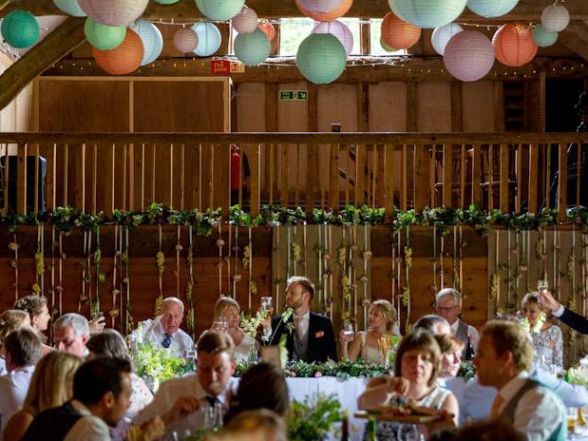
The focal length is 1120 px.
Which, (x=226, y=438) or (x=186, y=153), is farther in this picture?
(x=186, y=153)

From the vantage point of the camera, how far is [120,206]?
1403cm

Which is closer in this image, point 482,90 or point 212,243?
point 212,243

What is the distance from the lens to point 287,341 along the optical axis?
8.43 m

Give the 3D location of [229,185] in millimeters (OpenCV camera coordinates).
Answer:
(-666, -358, 11550)

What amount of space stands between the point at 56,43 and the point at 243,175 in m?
3.92

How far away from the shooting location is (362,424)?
5.95 meters

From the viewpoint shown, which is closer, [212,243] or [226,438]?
[226,438]

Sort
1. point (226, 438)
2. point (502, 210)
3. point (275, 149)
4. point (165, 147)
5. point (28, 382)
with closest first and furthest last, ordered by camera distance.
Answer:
1. point (226, 438)
2. point (28, 382)
3. point (502, 210)
4. point (165, 147)
5. point (275, 149)

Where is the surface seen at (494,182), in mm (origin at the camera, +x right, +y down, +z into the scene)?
(2496, -479, 13893)

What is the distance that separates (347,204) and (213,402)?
648 centimetres

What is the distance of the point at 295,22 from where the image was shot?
625 inches

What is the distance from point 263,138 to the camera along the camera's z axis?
11143mm

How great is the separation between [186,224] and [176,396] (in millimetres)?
5892

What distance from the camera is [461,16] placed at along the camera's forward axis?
12237 millimetres

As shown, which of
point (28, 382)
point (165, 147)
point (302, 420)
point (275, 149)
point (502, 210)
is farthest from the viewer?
point (275, 149)

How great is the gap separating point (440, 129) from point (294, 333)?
25.0 ft

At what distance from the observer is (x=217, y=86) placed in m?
14.7

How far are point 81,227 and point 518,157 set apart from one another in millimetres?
4382

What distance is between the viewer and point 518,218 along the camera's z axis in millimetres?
10971

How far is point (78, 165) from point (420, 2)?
240 inches

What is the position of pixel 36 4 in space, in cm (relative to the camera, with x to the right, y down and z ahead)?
(-255, -214, 1111)

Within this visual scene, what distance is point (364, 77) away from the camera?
1543 cm
